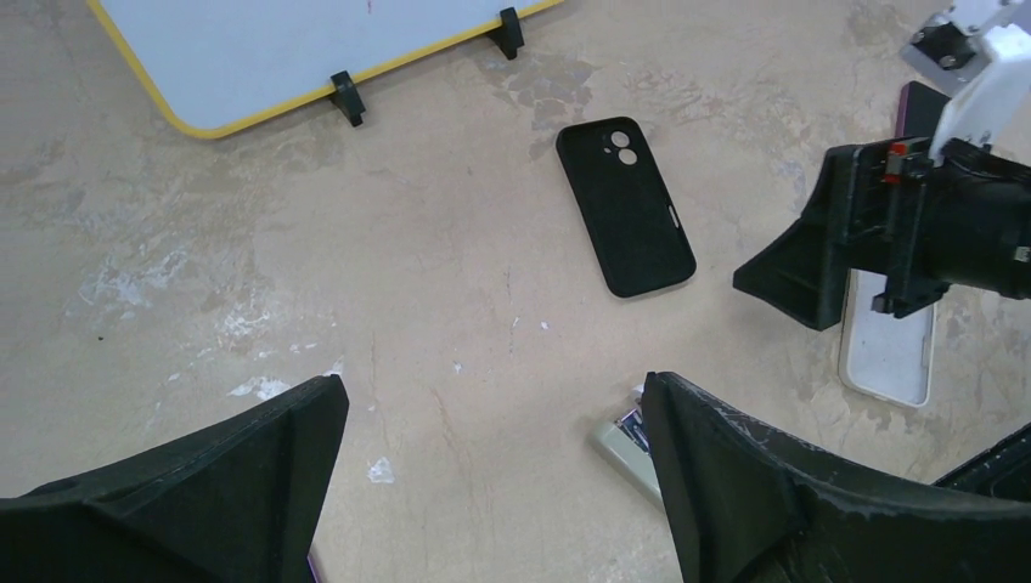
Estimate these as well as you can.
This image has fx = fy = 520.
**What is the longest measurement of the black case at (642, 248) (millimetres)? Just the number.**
152

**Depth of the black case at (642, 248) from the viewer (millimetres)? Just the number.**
418

